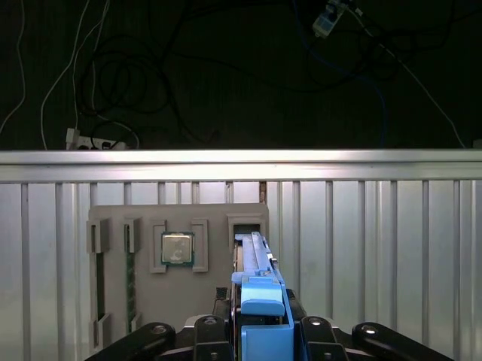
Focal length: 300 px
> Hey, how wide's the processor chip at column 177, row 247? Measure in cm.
Maybe 3.5 cm.
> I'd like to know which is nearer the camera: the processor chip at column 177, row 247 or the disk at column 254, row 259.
Looks like the disk.
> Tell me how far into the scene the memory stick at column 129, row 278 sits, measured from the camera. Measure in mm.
The camera is 322 mm from the memory stick at column 129, row 278.
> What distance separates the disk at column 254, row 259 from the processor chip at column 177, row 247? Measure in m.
It comes to 0.159 m.
